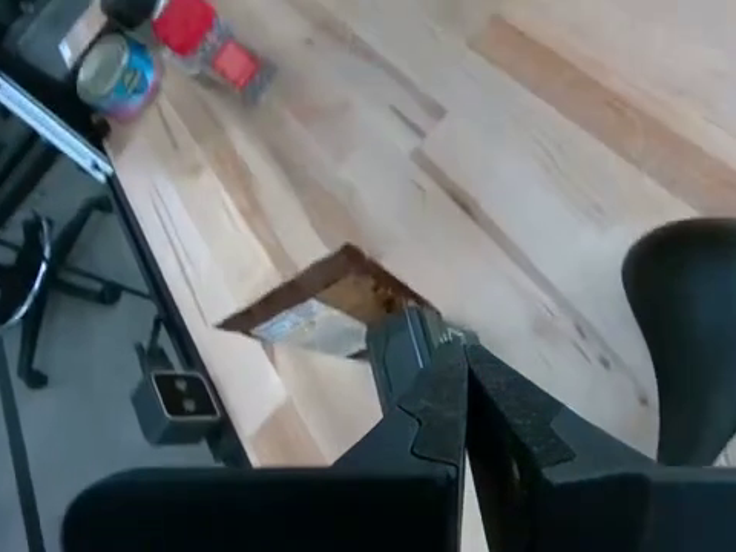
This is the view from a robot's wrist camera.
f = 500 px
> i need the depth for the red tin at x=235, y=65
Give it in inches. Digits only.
17.1
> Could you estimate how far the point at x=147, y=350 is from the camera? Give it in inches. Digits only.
15.8
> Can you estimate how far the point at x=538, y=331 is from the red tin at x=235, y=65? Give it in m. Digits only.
0.338
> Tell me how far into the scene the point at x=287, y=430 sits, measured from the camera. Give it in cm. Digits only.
35.2
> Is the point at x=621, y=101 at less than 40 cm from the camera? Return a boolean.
True
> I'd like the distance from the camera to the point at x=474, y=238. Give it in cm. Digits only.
31.5
